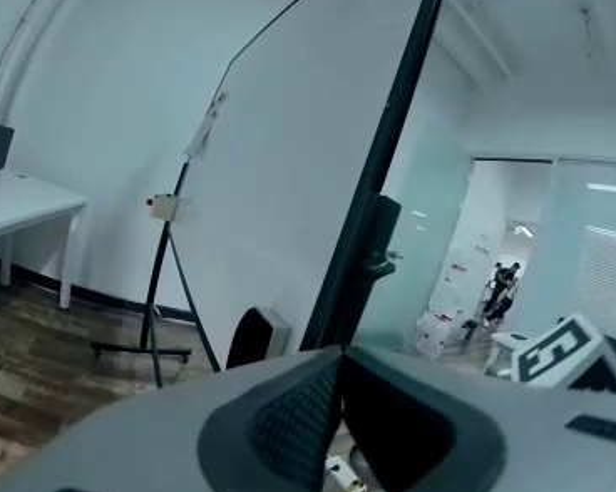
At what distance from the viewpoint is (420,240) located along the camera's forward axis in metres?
2.386

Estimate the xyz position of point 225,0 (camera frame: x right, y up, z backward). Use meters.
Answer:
(-0.660, 1.755, -1.330)

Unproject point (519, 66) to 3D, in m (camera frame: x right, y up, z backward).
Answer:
(2.320, 1.972, -1.812)

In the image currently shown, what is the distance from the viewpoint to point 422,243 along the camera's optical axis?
2.403m

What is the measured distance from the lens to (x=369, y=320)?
7.829 ft

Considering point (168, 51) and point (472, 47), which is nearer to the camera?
point (168, 51)

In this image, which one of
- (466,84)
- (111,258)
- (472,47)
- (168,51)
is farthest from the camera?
(466,84)

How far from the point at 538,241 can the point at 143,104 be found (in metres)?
3.135

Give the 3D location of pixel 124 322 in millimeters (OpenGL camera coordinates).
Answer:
(-1293, -554, -1593)

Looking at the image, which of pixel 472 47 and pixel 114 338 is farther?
pixel 472 47

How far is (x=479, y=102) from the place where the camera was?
2.217 meters

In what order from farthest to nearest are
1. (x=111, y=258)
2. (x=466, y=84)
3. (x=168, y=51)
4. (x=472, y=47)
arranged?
(x=466, y=84) → (x=472, y=47) → (x=111, y=258) → (x=168, y=51)

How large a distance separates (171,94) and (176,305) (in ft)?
4.978

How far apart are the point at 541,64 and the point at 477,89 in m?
0.792

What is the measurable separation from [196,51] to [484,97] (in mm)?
2922

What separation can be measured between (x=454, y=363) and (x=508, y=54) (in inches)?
138.81

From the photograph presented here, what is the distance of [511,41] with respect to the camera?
159.8cm

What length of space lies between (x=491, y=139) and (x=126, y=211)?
3318 millimetres

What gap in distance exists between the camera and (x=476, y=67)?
2.031 metres

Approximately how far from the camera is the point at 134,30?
1172 mm

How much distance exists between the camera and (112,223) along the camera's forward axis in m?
1.530

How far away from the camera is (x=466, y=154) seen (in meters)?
2.326

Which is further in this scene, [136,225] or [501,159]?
[501,159]
